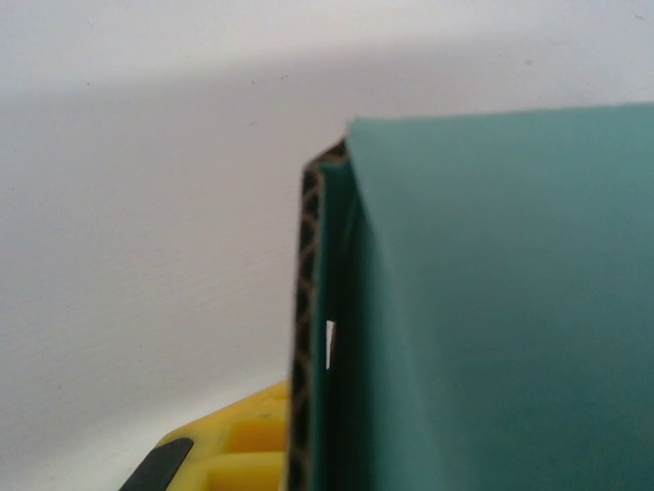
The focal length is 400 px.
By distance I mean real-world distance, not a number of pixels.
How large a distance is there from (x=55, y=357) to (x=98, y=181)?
0.07 m

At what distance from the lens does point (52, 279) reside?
154 millimetres

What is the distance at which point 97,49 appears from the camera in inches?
7.42

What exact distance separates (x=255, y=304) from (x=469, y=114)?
6.65 inches

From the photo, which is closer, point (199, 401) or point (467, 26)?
point (199, 401)

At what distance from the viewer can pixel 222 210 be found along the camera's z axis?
0.592 feet

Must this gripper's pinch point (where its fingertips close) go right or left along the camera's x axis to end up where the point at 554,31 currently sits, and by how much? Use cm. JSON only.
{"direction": "right", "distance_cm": 16.5}

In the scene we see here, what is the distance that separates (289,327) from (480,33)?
0.23 metres

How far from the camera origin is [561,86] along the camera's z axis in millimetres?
270

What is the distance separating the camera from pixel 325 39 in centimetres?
22.8

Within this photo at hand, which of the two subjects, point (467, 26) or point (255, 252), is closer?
point (255, 252)

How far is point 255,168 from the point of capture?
191 mm

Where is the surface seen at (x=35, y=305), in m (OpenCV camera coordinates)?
(-0.109, 0.022, 0.149)

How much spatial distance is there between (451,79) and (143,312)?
0.706 feet

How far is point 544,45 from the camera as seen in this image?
0.28m

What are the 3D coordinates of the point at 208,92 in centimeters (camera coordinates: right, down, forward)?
(-5.7, -7.5, 19.7)

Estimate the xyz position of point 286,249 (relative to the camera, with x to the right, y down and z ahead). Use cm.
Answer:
(-1.7, 0.2, 18.3)

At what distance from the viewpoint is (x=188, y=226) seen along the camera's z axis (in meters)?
0.17

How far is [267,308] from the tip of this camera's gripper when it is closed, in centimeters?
8.4

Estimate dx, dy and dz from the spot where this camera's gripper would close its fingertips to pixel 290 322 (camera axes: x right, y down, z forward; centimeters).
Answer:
(-1.6, -0.1, 8.0)

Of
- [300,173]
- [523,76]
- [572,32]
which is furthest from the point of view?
[572,32]

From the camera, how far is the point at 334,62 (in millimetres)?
224

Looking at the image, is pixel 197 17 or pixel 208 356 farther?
pixel 197 17

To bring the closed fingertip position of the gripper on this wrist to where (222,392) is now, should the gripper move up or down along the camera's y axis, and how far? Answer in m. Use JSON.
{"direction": "down", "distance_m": 0.023}

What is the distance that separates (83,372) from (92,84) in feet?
0.42

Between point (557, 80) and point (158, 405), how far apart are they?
0.31 metres

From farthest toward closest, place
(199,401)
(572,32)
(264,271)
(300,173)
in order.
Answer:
(572,32)
(300,173)
(264,271)
(199,401)
